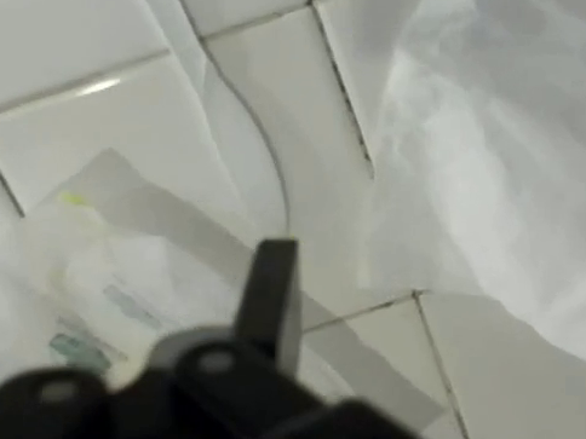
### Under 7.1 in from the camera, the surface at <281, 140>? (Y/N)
N

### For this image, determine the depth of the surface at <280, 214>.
around 11.7 in

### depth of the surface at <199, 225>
around 11.8 in

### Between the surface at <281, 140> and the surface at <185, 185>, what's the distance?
around 1.4 in

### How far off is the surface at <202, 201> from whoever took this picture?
around 11.6 in

